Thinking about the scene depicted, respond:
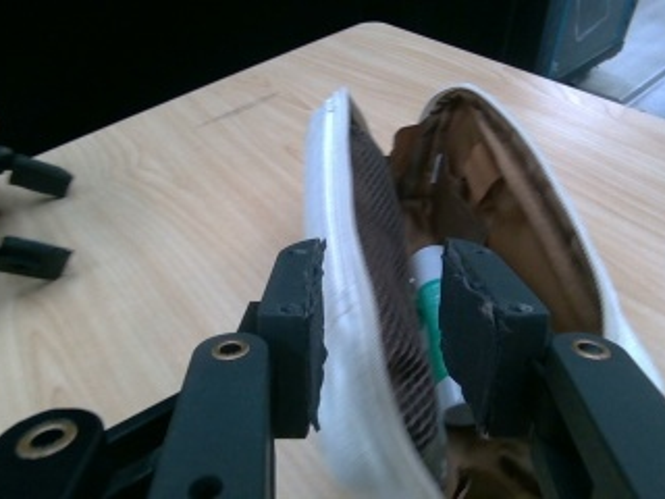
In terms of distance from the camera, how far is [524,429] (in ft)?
0.252

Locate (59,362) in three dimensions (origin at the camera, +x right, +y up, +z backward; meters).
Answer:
(-0.156, -0.065, -0.262)

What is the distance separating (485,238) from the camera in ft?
0.691

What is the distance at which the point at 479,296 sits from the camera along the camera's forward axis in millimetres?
78

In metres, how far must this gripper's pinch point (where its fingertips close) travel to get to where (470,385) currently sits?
0.037

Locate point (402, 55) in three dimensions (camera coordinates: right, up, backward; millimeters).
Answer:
(77, 214, -494)

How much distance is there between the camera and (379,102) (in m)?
0.428

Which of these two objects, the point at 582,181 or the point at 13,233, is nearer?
the point at 582,181

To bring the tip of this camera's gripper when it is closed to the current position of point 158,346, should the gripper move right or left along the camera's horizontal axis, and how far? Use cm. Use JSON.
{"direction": "left", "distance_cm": 11.2}

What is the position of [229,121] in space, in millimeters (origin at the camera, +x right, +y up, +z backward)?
(-97, 121, -430)

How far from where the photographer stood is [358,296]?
0.128m

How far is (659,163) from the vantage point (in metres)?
0.327

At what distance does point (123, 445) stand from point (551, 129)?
1.293ft

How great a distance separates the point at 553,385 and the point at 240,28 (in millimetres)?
1159

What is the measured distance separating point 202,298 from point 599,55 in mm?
1853

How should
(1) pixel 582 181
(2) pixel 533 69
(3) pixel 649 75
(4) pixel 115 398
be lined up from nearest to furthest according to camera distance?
(4) pixel 115 398
(1) pixel 582 181
(2) pixel 533 69
(3) pixel 649 75

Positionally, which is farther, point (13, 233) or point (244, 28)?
point (244, 28)

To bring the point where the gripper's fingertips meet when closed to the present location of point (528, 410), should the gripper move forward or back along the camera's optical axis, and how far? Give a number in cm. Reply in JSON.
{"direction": "back", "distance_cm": 3.7}

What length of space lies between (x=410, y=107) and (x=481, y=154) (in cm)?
22.3

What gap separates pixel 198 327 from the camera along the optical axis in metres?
0.269

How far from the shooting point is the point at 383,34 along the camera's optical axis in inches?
21.26

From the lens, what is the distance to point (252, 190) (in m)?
0.355

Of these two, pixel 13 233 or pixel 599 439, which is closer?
pixel 599 439

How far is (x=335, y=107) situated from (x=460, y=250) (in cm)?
13.9

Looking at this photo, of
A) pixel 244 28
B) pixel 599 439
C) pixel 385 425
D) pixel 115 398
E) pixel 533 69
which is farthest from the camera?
pixel 533 69

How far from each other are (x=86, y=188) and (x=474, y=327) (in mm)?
383

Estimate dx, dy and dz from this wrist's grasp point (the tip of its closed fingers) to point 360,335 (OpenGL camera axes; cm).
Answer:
(-0.4, -1.8, -1.4)
